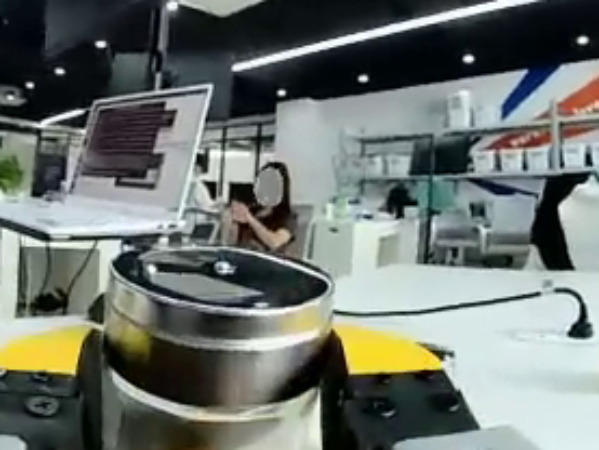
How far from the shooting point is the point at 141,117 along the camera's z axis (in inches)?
31.79

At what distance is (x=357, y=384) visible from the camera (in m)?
0.09

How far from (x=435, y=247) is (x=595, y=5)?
312.1 centimetres

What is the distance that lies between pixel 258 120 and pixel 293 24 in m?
1.76

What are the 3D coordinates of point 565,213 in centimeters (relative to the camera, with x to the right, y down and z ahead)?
(75.4, 0.8, 113.8)

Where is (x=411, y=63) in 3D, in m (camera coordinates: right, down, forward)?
(1.512, -1.995, 5.537)

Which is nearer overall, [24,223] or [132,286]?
[132,286]

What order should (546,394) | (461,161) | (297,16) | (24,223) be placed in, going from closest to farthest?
(546,394)
(24,223)
(461,161)
(297,16)

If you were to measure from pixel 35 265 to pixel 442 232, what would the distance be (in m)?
3.75

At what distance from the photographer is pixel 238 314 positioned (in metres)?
0.09

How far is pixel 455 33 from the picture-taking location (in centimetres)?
476.7

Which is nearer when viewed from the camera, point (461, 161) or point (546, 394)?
point (546, 394)

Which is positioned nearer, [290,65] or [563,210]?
[563,210]

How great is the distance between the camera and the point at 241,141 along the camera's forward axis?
6066 millimetres

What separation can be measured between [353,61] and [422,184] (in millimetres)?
2269

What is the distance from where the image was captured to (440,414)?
0.257ft

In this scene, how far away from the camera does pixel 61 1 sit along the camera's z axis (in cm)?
83.5

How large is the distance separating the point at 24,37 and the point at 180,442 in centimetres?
582.9

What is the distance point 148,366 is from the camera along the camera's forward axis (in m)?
0.09

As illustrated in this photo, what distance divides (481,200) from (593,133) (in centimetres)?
151.3

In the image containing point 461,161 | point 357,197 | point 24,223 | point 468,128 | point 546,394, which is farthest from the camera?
point 357,197

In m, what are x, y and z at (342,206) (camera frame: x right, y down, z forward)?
(0.400, -0.162, 4.238)

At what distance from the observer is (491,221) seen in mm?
4470
